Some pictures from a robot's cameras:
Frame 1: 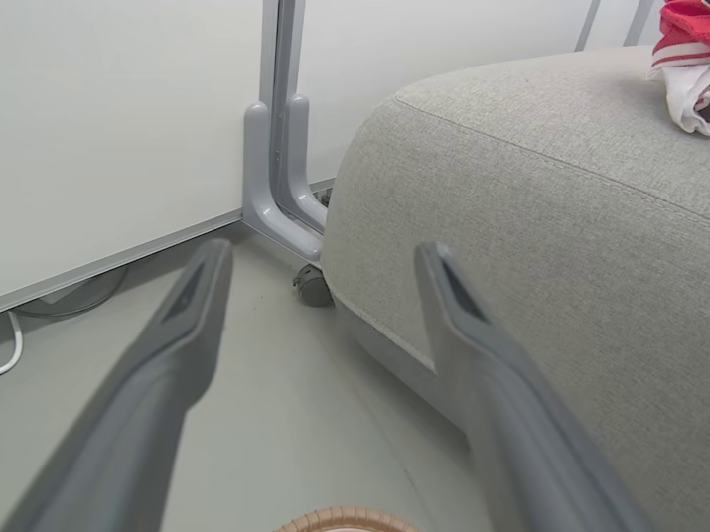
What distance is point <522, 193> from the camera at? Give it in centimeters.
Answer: Looks like 35.3 cm.
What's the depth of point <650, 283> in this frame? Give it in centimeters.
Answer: Depth: 30.7 cm.
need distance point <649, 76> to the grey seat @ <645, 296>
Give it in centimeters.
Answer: I get 27.3 cm.
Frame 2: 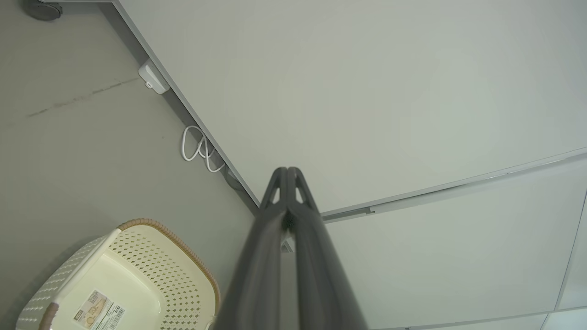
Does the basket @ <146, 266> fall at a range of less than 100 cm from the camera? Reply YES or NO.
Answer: YES
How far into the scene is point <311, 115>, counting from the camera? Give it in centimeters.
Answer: Approximately 69.7 cm.
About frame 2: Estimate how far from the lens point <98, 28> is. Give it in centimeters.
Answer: About 57.3 cm from the camera.
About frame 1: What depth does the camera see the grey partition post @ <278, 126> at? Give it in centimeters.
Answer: I'd say 70.8 cm.
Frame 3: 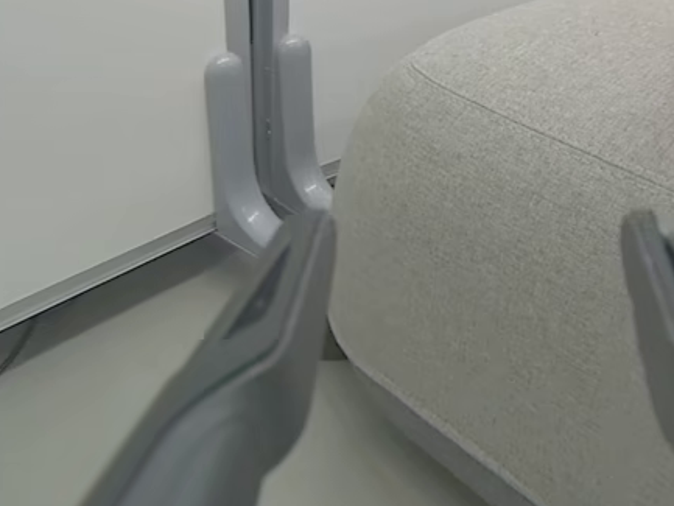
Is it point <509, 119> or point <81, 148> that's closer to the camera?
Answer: Should be point <509, 119>.
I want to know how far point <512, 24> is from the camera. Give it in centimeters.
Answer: Somewhere near 48.3 cm.
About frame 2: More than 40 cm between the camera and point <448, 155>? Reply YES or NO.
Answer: YES
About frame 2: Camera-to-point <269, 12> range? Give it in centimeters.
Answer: Roughly 55.4 cm.
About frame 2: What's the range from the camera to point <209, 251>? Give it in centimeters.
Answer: 71.1 cm.
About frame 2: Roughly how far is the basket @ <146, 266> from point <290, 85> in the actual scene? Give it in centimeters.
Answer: Straight line: 57.1 cm.
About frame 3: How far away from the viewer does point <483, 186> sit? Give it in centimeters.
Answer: Roughly 41.2 cm from the viewpoint.
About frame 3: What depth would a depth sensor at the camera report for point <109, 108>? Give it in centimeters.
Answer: Approximately 65.4 cm.
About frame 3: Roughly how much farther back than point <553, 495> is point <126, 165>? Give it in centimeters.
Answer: About 24.8 cm.
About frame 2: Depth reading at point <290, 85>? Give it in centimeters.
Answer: Roughly 65.2 cm.
